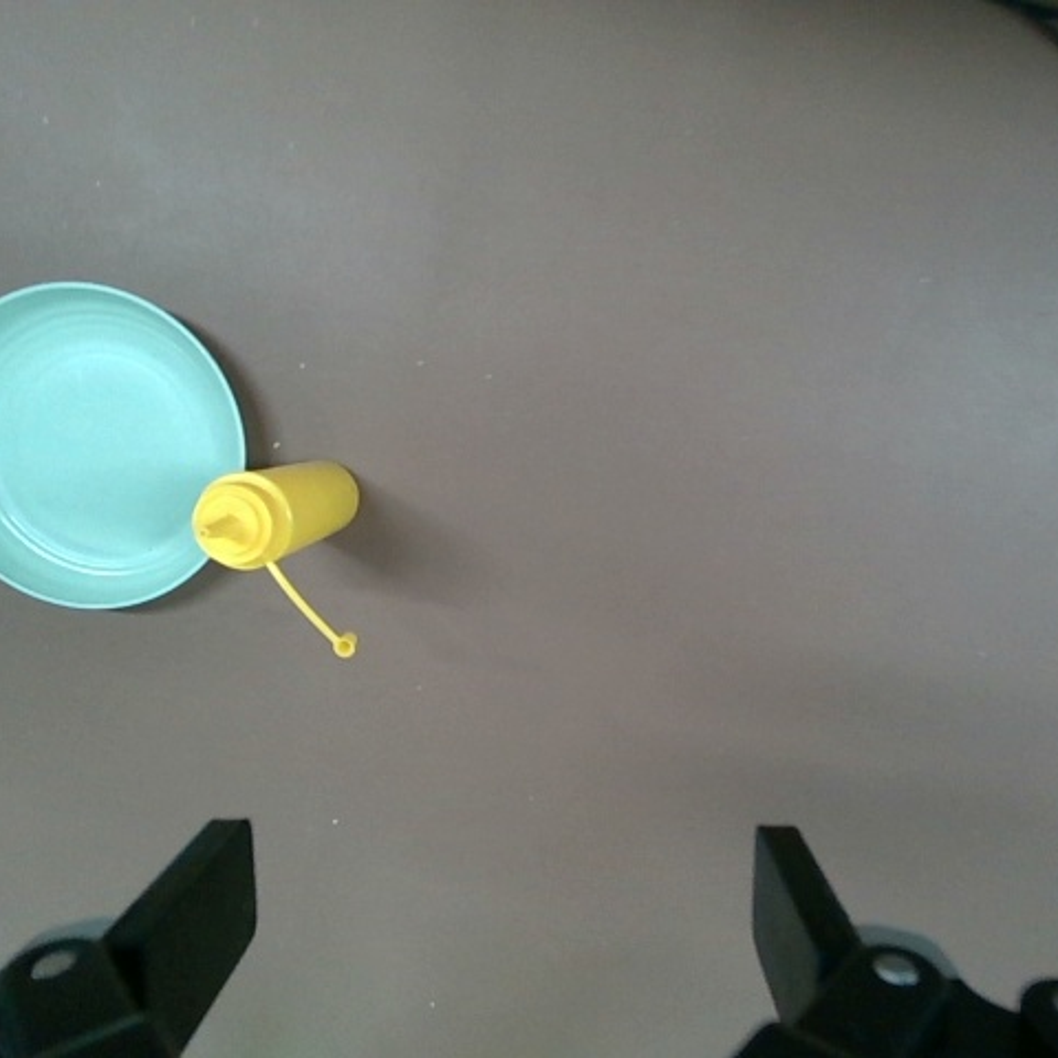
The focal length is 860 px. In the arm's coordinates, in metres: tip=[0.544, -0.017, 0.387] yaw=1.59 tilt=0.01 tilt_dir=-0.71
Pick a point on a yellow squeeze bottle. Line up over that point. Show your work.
Yellow squeeze bottle: pixel (256, 516)
Where the gripper would land: (548, 552)
Error right in the picture ≈ -0.132 m
Error up in the picture ≈ 0.040 m
Picture right, in the arm's axes = (cos(yaw), sin(yaw)) = (cos(1.59), sin(1.59)) = (-0.019, 1.000)
Picture up, in the arm's axes = (-sin(yaw), cos(yaw)) = (-1.000, -0.019)
Move = error right × picture right + error up × picture up = -0.132 × (-0.019, 1.000) + 0.040 × (-1.000, -0.019) = (-0.037, -0.133) m
New position = tip + move = (0.544, -0.017) + (-0.037, -0.133) = (0.507, -0.150) m
Length of the move = √((-0.037)² + (-0.133)²) = 0.138 m
Lined up already (within 0.02 m)? 0.138 ≥ 0.02, so no
